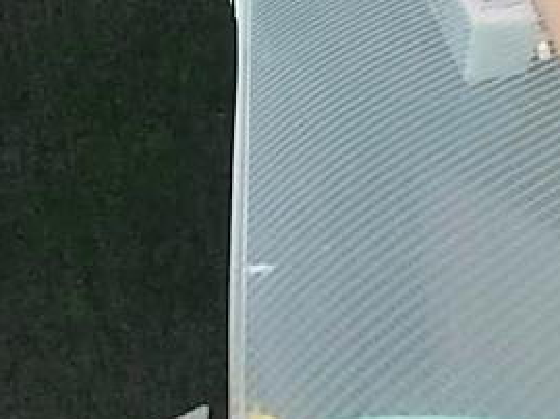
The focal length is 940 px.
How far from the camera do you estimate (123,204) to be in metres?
0.265

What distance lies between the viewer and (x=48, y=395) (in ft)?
0.879

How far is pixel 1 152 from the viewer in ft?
0.874

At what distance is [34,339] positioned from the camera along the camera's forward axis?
26.7 centimetres

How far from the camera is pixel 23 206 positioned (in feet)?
0.874

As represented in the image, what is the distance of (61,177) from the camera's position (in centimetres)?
26.6

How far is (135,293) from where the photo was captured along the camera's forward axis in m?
0.266

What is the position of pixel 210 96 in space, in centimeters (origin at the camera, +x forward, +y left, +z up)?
(26.4, 1.9, 3.1)

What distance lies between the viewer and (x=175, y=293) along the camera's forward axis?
265 mm

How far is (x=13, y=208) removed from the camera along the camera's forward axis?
0.874 feet
